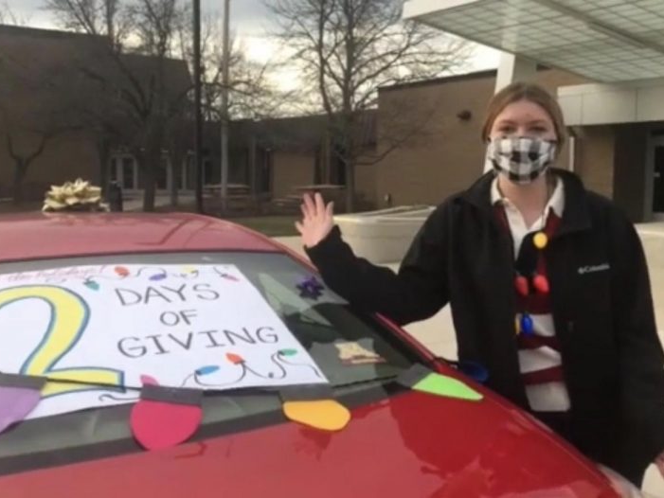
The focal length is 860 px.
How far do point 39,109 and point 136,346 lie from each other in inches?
1269

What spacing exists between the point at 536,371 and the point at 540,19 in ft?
45.6

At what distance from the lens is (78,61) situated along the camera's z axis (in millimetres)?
28649

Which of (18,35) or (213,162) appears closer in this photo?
(18,35)

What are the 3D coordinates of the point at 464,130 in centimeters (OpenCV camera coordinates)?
(436, -391, 2833)

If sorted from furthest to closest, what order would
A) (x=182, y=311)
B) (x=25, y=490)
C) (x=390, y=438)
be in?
(x=182, y=311), (x=390, y=438), (x=25, y=490)

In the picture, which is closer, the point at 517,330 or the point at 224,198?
the point at 517,330

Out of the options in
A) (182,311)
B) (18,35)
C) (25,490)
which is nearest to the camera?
(25,490)

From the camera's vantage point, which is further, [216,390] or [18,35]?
[18,35]

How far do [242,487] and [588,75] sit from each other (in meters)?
19.5

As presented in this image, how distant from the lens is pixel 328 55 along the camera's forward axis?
27.2m

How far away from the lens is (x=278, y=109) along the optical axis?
28.8 m

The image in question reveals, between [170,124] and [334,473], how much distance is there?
2804 cm

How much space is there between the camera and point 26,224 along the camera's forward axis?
2826mm

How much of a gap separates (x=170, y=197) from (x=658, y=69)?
24213 millimetres

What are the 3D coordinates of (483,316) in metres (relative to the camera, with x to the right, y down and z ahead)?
(0.44, 0.20, 2.49)

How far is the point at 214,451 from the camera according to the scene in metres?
1.78

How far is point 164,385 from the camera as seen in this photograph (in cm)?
202

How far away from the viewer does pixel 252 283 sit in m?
2.54

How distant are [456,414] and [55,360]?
3.18 feet

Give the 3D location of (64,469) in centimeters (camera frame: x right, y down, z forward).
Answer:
(-52, 43, 169)

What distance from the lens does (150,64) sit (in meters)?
28.9

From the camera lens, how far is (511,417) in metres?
2.18
